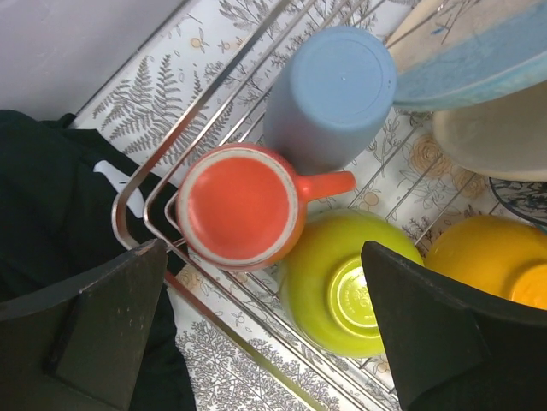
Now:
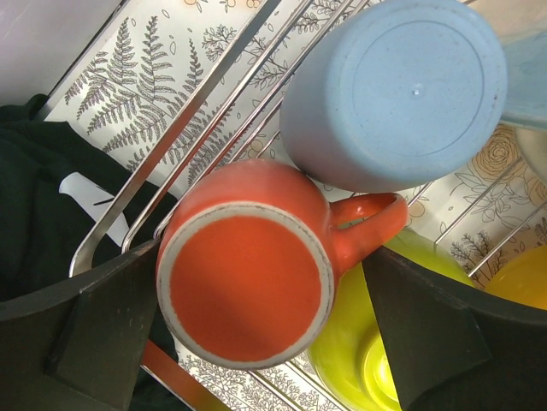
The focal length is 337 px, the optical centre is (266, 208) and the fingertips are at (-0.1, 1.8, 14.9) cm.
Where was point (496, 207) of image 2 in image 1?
[433, 197]
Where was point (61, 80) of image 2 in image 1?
[88, 102]
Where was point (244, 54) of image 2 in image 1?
[234, 81]
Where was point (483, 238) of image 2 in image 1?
[425, 221]
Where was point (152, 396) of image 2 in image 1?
[154, 361]
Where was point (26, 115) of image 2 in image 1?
[61, 127]
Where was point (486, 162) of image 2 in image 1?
[422, 162]
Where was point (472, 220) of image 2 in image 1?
[415, 207]
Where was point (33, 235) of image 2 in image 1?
[74, 200]
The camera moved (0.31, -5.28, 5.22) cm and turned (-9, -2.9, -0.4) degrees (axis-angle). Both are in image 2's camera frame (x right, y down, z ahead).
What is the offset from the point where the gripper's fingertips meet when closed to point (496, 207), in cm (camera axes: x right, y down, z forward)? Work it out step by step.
Same point in image 1: (433, 197)
Lens distortion: small
With the camera's turn undone = (433, 197) rotated by (9, 2.9, 0.4) degrees = (458, 144)
Parallax in y = 144 − 207 = -63 px
Pixels from centre = 144 − 208 = -64 px
Depth = (focal length × move down − pixels from centre × move ahead) ÷ parallax = (337 × (-5.28) − (-64) × 5.22) ÷ (-63) = (-1779.36 − (-334.08)) ÷ (-63) = -1445.28 ÷ (-63) = 22.9 cm
Right of the camera ≈ 15.8 cm
Down from the camera ≈ -0.1 cm
From the fingertips = (right, down, depth) − fingertips = (15.8, -0.1, 22.9) − (-0.1, 1.8, 14.9) = (15.9, -1.9, 8.0) cm
Between the fingers? no
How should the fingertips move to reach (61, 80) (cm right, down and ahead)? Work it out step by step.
Same point in image 1: (88, 102)
Lens distortion: small
With the camera's turn undone = (88, 102) rotated by (9, 2.9, 0.4) degrees = (100, 43)
Parallax in x = 100 − 61 = 39 px
Pixels from centre = 100 − 266 = -166 px
Depth = (focal length × move right − pixels from centre × move ahead) ÷ parallax = (337 × 0.31 − (-166) × 5.22) ÷ 39 = (104.47 − (-866.52)) ÷ 39 = 970.99 ÷ 39 = 24.9 cm
Right of the camera ≈ -15.4 cm
Down from the camera ≈ -9.6 cm
From the fingertips = (right, down, depth) − fingertips = (-15.4, -9.6, 24.9) − (-0.1, 1.8, 14.9) = (-15.3, -11.4, 10.0) cm
Between the fingers? no
